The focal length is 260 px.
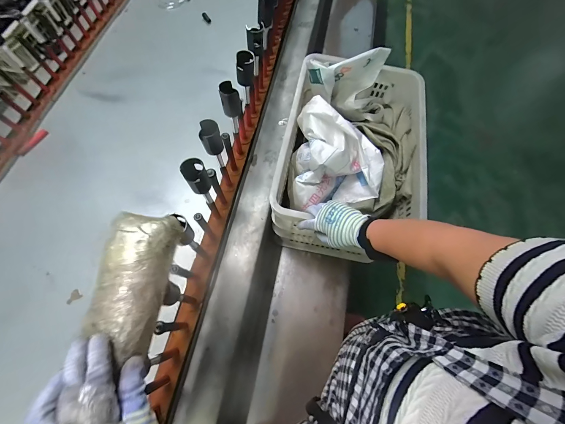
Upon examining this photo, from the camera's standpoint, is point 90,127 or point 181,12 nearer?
point 90,127

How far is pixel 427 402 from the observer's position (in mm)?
209

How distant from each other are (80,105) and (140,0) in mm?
640

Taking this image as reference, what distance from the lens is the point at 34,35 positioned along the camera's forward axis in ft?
2.682

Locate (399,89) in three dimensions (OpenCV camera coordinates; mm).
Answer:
(393, -413, 868)

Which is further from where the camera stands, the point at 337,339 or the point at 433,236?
the point at 337,339

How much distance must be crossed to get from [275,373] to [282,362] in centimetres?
3.3

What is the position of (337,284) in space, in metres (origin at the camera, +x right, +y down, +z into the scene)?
(0.177, 0.235, 0.835)

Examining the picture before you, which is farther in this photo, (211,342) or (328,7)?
(328,7)

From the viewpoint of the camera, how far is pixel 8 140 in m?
0.783

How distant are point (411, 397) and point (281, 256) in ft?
2.163

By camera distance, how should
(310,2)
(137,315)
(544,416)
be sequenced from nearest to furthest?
(544,416)
(137,315)
(310,2)

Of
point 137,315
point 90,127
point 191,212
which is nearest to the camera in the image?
point 137,315

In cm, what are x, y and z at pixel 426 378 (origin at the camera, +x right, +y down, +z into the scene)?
(12.4, 14.3, 22.2)

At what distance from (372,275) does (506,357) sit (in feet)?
6.234

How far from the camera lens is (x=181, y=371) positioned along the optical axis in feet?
1.805

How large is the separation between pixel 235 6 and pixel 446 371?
1471mm

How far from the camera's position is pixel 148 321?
0.302 meters

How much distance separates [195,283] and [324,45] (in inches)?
55.37

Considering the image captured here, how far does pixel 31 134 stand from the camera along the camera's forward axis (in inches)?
32.08

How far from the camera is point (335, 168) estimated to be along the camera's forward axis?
63.4 centimetres

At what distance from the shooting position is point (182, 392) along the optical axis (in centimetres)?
54.4

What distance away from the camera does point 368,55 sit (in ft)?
2.335
